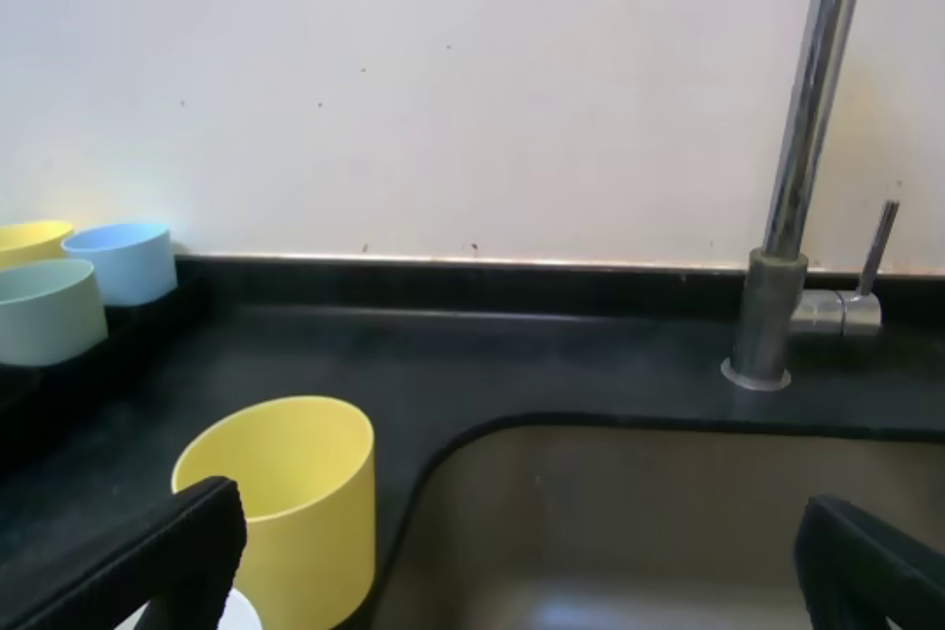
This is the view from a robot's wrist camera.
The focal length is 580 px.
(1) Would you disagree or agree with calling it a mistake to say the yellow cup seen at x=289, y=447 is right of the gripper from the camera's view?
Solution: agree
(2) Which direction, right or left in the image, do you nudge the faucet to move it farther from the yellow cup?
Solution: right
